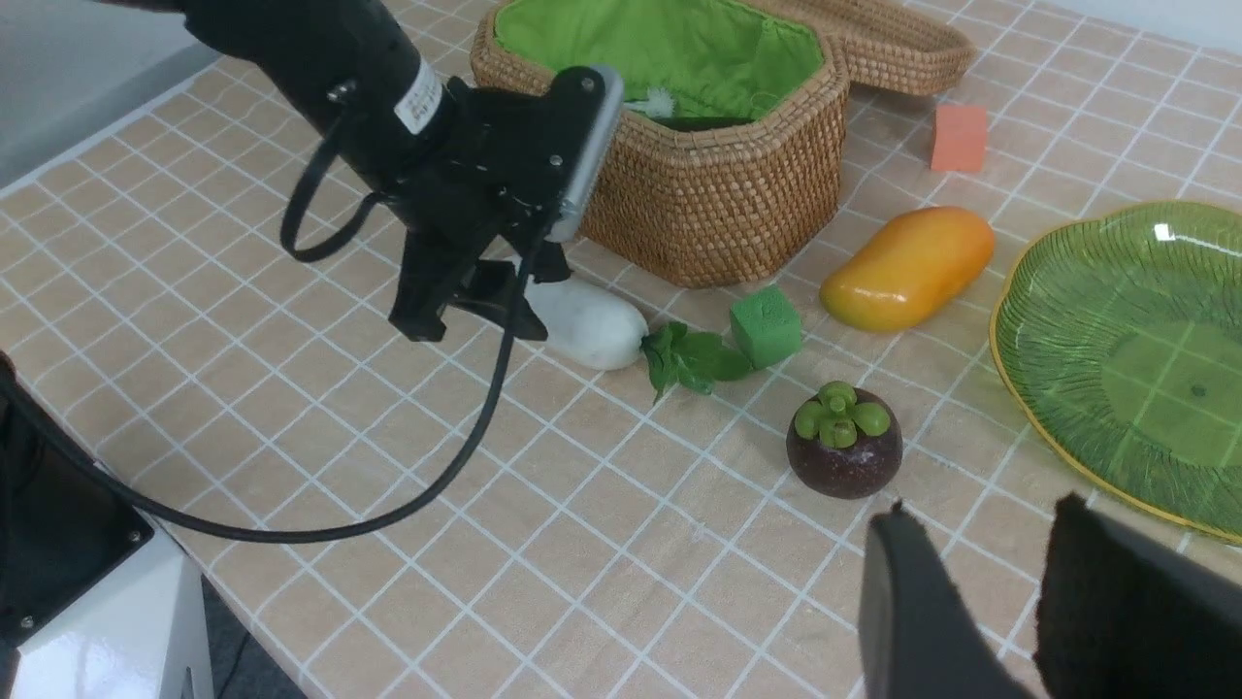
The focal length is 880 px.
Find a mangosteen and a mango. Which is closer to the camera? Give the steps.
Mangosteen: pixel (842, 440), depth ≈ 47.3 cm
Mango: pixel (925, 255), depth ≈ 56.1 cm
Compare the depths: 47.3 < 56.1
Answer: mangosteen
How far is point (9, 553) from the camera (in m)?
0.49
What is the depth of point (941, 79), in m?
0.65
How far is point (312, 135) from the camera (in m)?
0.81
